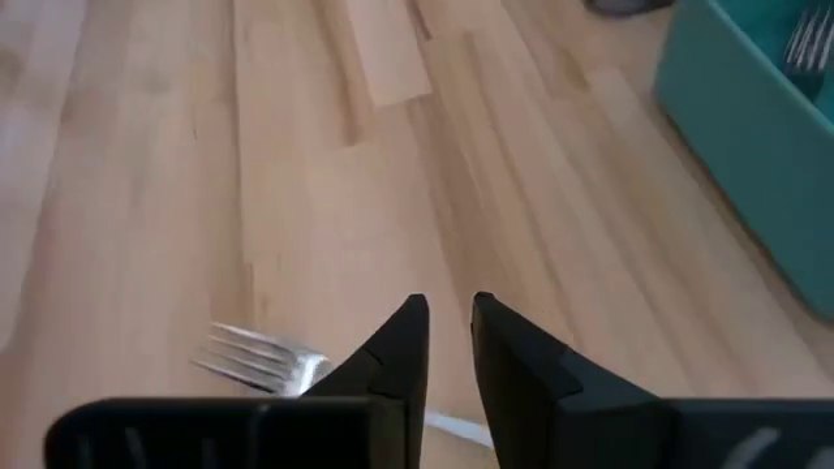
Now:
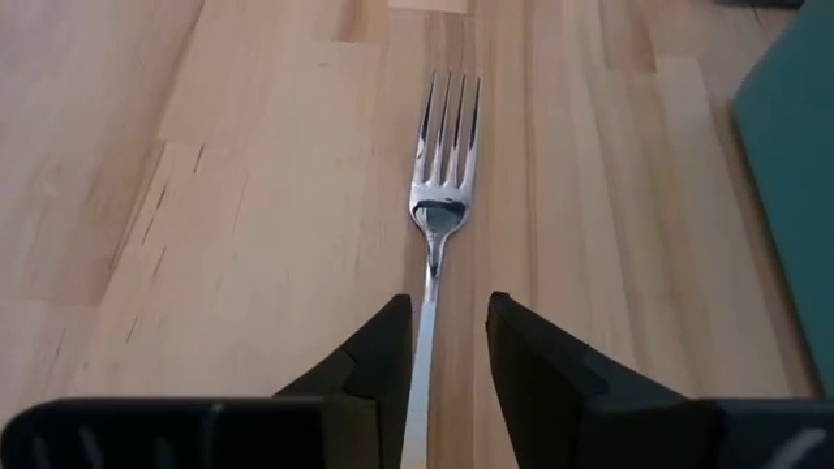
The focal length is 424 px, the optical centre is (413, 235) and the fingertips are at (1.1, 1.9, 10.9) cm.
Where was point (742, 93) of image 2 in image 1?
[658, 83]
